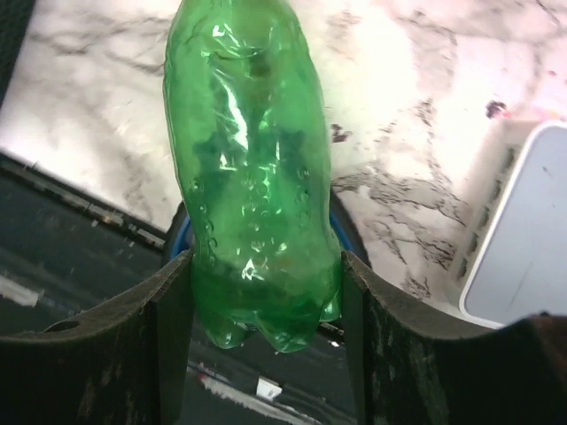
Which is farther out, the point at column 480, row 119 or the point at column 291, row 301? -> The point at column 480, row 119
What's the range from the camera to the point at column 121, row 198? -> 7.8 inches
Depth estimate for the point at column 336, row 222, please. -> 6.9 inches
What depth would a depth sensor at the camera report for the point at column 370, row 227? -> 7.6 inches
Could you estimate how far the point at column 511, row 186 is from the camera? -> 6.3 inches
What's the distance between the point at column 336, row 222 and the point at column 370, row 227? -> 1.1 inches
Tell me the distance from the viewpoint to the point at column 495, row 187. -> 6.8 inches
